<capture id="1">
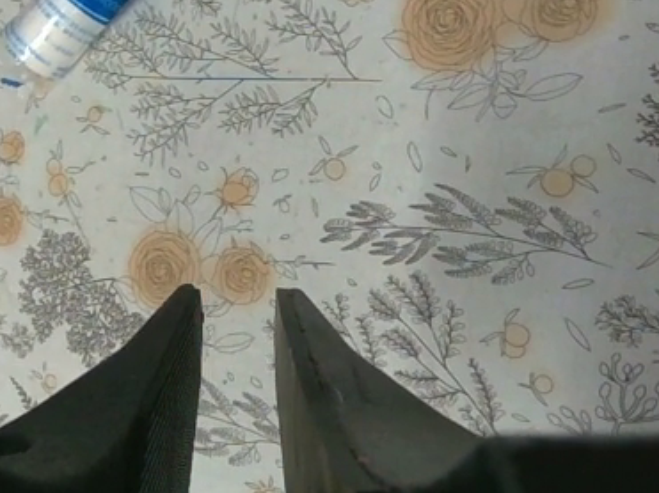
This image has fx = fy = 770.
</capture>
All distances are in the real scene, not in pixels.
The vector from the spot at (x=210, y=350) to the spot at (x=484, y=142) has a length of 153 millimetres.
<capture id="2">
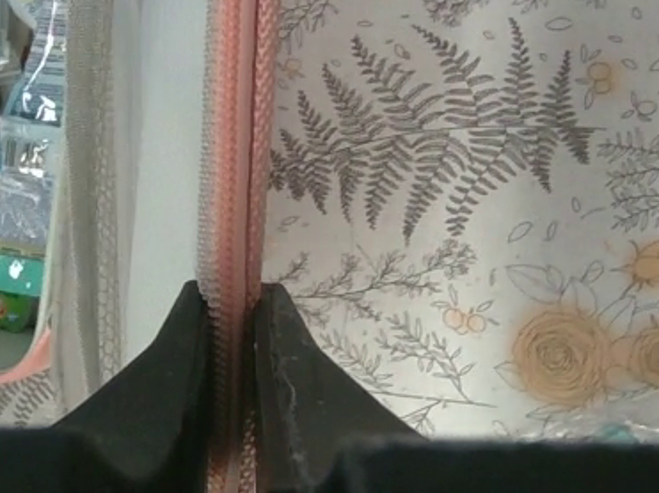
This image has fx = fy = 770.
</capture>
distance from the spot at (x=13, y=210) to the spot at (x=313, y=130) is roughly 161 millimetres
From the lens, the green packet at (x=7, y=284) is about 396 millimetres away.
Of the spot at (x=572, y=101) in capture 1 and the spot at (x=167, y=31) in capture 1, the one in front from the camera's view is the spot at (x=572, y=101) in capture 1.
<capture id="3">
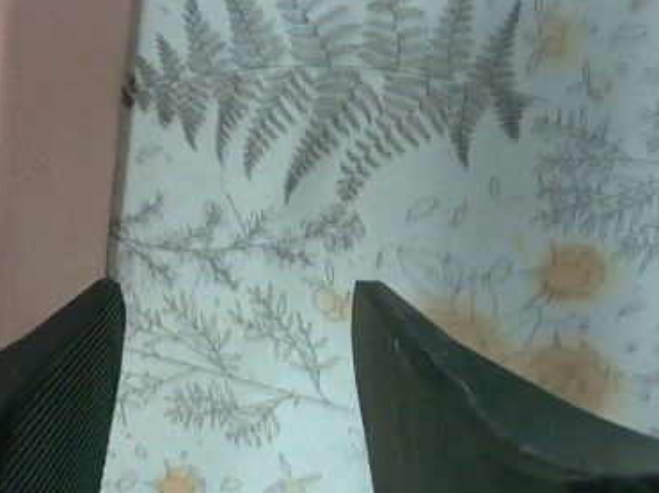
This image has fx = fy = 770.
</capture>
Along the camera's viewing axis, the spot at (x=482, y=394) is 94 millimetres out.
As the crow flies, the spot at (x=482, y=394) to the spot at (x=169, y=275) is 226 millimetres.
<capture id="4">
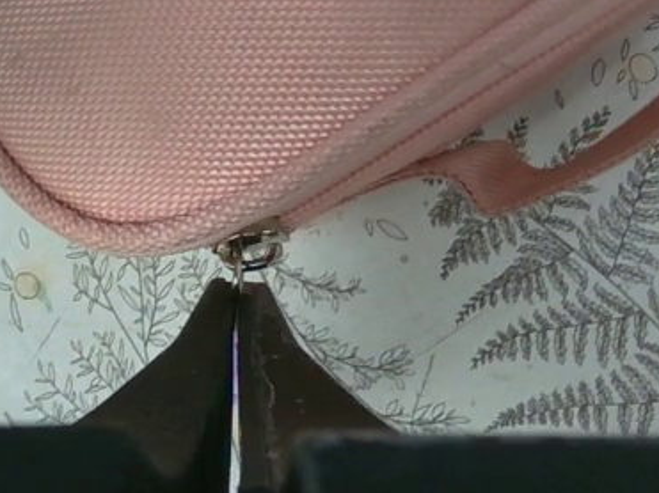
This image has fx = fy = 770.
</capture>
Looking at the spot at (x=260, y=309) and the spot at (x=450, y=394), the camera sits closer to the spot at (x=260, y=309).
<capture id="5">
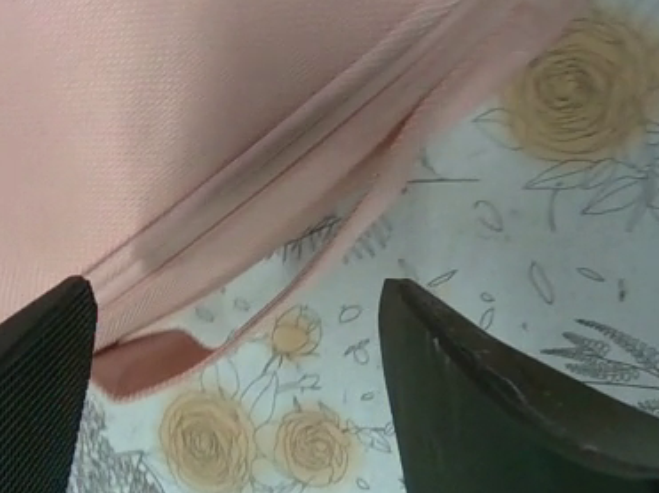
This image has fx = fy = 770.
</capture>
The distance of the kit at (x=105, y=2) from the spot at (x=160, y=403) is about 171 millimetres.
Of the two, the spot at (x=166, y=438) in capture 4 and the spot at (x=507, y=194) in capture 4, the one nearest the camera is the spot at (x=166, y=438) in capture 4.
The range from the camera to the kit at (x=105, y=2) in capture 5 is 156 millimetres.
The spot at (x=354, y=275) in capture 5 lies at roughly 255 millimetres from the camera.
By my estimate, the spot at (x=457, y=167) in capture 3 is 279 millimetres from the camera.
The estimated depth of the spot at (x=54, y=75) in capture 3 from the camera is 242 millimetres.
